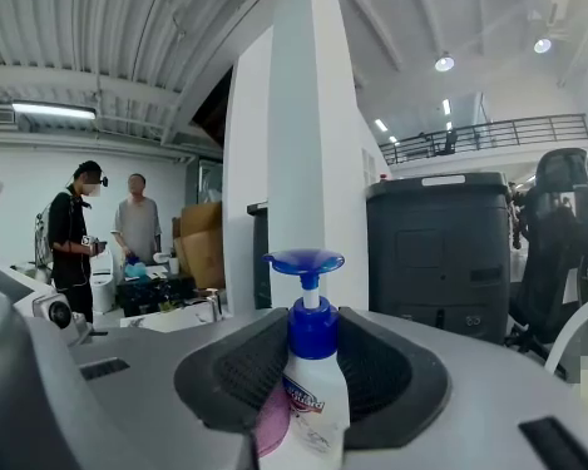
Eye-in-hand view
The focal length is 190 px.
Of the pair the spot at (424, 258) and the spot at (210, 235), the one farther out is the spot at (210, 235).
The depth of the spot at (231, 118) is 1.2 m.
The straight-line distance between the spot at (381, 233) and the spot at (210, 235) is 1.2 m.
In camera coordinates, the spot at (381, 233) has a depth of 0.6 m.
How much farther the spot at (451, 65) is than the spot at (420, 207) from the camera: 2.1 m.
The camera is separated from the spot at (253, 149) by 1.3 m.
